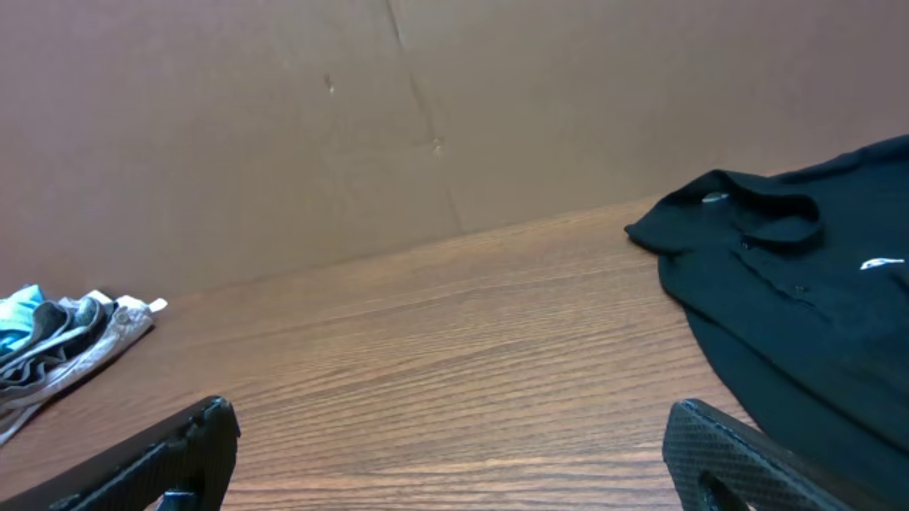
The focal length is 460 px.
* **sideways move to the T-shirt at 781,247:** Right by 0.27 meters
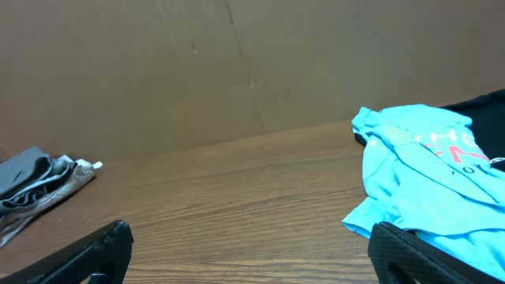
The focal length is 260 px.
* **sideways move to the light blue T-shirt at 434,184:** Right by 0.21 meters
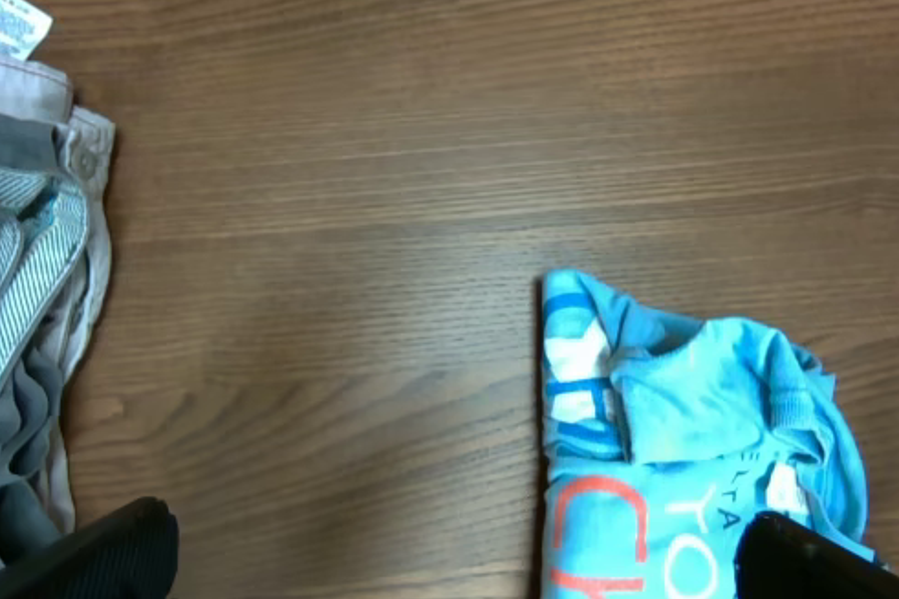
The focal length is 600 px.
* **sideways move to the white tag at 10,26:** Left by 0.27 meters
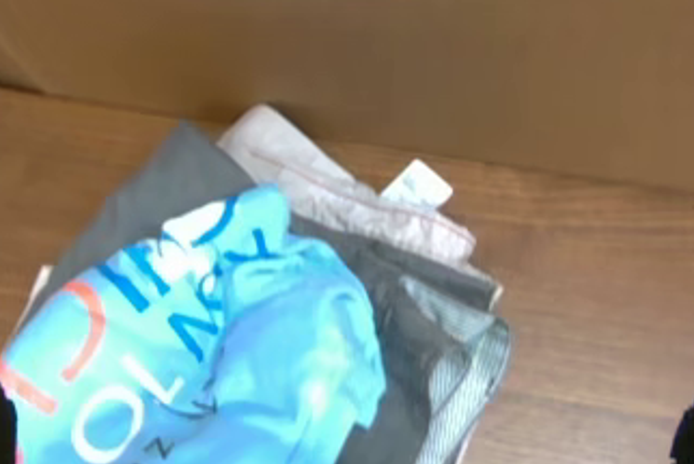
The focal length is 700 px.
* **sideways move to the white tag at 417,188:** Right by 0.05 meters
